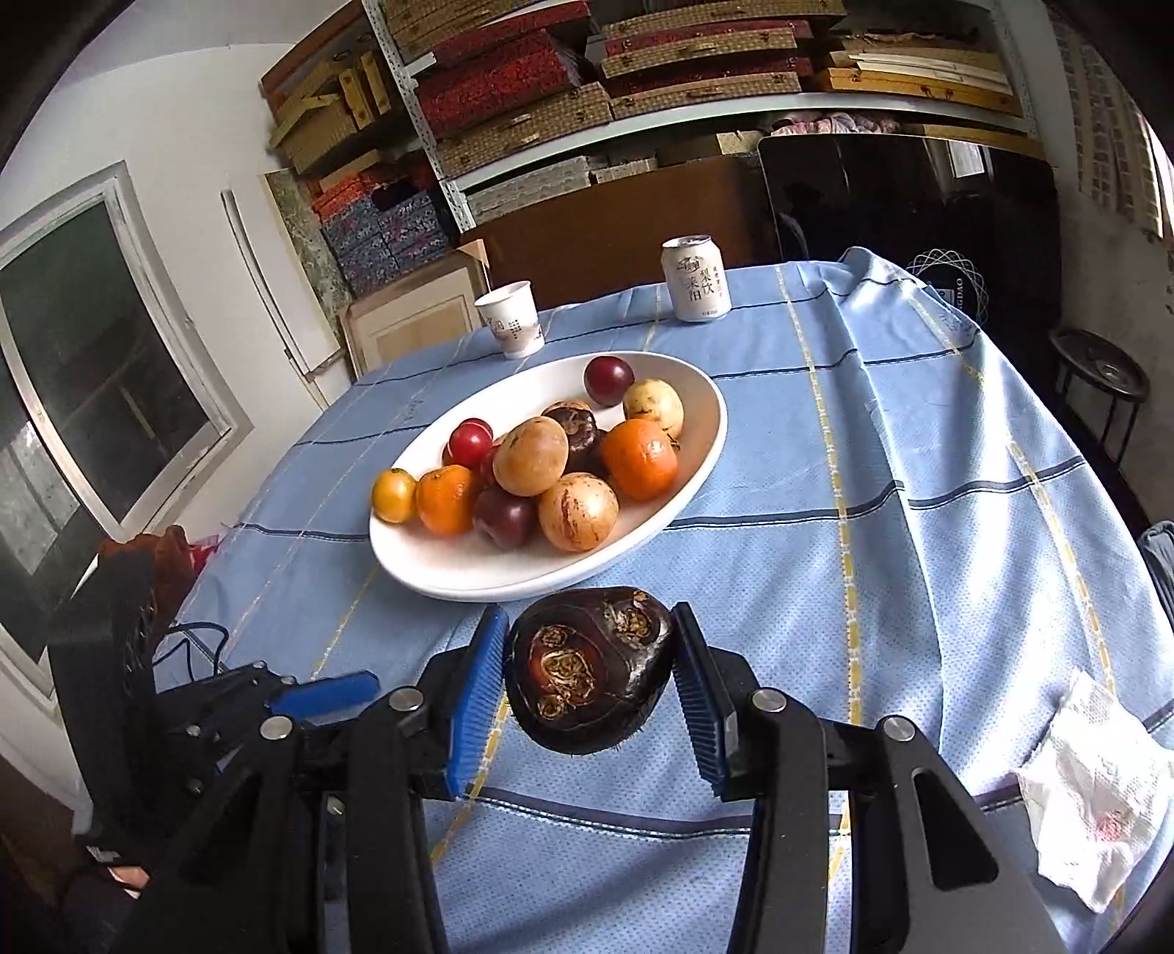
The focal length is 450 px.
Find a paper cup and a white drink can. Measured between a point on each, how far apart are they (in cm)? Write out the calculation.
Paper cup: at (513, 318), depth ≈ 50.2 cm
White drink can: at (695, 279), depth ≈ 41.8 cm
Gap across the image ≈ 20.1 cm
Depth gap = 50.2 − 41.8 = 8.4 cm
Total distance = √(gap across the image² + depth gap²) = √(20.1² + 8.4²) = 21.8 cm
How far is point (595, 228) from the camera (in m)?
1.13
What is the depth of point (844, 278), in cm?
43.3
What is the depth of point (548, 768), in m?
0.17
